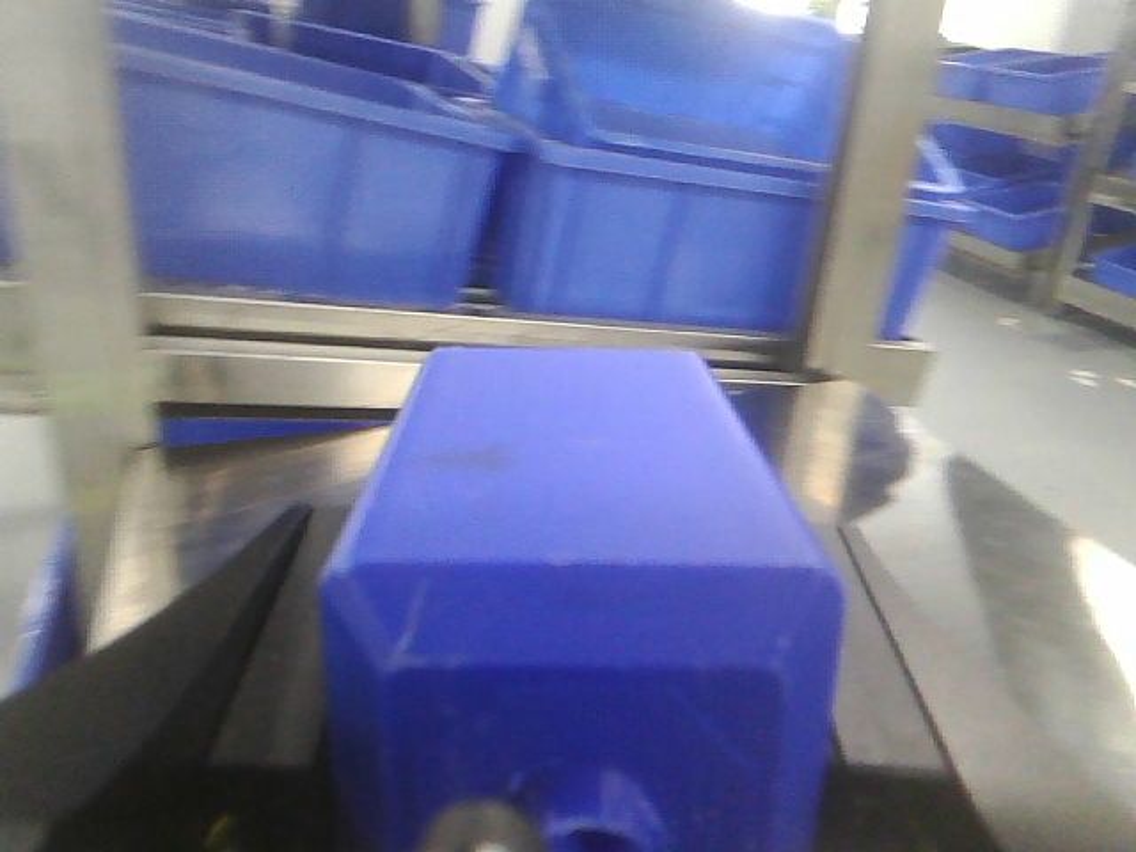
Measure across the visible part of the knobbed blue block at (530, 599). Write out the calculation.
Real span ~ 4.3 cm
Edge pixels: (322, 599), (842, 599)
Apparent span = 842 - 322 = 520 px
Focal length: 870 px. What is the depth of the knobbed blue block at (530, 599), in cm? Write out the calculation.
Depth = focal length * real span / apparent span = 870 * 4.3 / 520 = 7.2 cm
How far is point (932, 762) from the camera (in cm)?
7.5
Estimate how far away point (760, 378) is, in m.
0.826
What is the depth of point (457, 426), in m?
0.100
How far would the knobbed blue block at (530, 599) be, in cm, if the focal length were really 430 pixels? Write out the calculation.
Depth = focal length * real span / apparent span = 430 * 4.3 / 520 = 3.6 cm
